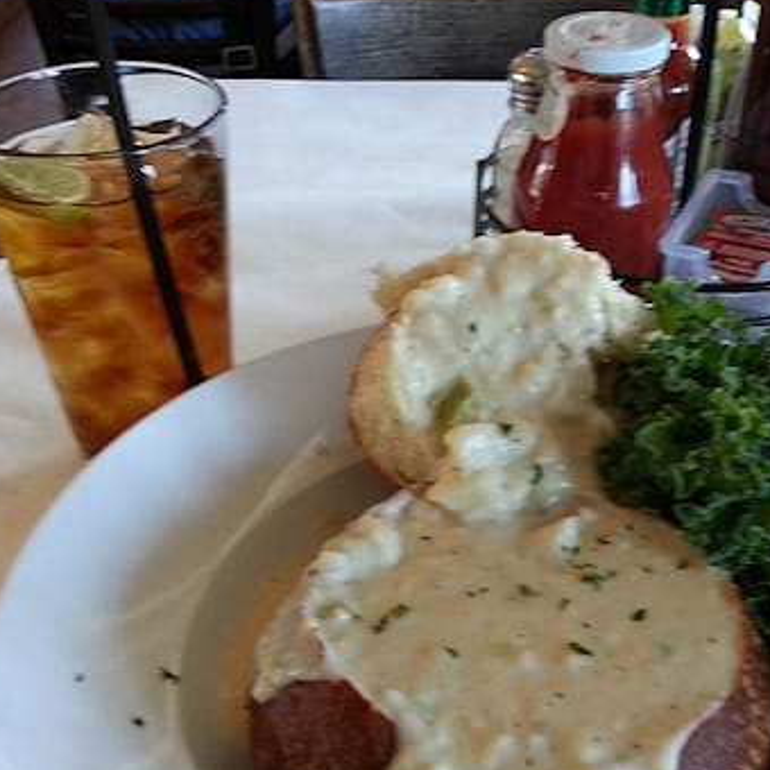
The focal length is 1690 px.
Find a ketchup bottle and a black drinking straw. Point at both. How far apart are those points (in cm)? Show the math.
Ketchup bottle: at (601, 141), depth ~ 59.7 cm
Black drinking straw: at (139, 180), depth ~ 56.7 cm
Offset across the image ~ 15.9 cm
Depth offset = 59.7 - 56.7 = 3.0 cm
Straight-line distance = sqrt(offset across the image**2 + depth offset**2) = sqrt(15.9**2 + 3.0**2) = 16.2 cm
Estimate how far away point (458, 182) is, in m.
0.80
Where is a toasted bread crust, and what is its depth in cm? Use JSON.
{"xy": [361, 748], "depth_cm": 46.9}
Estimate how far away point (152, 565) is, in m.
0.55
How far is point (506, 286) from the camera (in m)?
0.55
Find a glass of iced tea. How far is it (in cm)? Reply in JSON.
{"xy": [107, 234], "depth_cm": 58.6}
